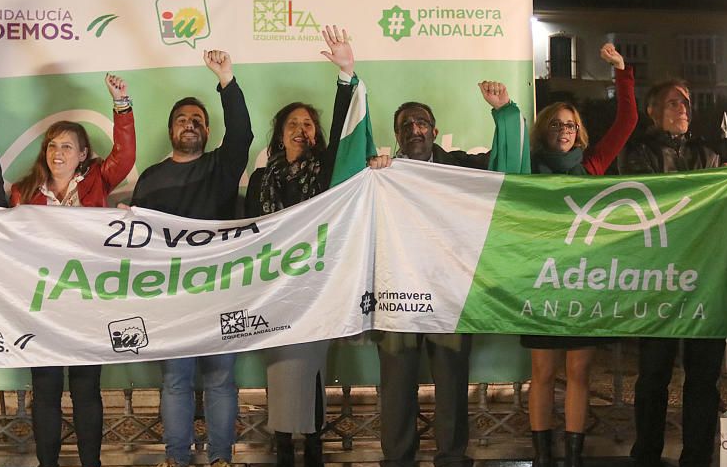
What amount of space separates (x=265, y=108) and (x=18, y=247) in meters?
1.80

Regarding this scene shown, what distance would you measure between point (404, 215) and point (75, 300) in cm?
178

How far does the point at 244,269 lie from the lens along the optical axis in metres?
5.38

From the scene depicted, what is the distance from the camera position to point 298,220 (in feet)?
17.7

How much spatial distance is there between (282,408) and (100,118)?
2108 mm

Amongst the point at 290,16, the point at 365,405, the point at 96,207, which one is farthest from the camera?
the point at 365,405

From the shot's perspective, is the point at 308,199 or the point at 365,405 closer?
the point at 308,199

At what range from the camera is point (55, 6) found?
20.2ft

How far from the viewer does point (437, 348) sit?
5657 mm

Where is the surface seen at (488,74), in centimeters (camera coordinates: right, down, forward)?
(78, -99, 649)

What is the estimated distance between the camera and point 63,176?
562cm

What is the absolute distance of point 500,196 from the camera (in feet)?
18.2

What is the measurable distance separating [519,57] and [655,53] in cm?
3386

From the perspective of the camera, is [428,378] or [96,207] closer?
[96,207]

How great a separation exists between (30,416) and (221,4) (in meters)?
2.81

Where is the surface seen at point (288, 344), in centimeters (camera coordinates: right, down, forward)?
(-40, 59, 547)

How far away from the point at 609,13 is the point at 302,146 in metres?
32.3

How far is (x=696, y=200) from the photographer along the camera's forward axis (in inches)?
220

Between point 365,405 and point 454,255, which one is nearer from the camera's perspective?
point 454,255

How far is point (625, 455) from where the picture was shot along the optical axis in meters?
6.47

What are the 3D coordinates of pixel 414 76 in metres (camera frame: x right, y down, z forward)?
(0.32, -0.97, 6.45)

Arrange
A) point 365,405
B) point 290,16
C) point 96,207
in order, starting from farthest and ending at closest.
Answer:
1. point 365,405
2. point 290,16
3. point 96,207

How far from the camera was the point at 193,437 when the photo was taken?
18.9 feet
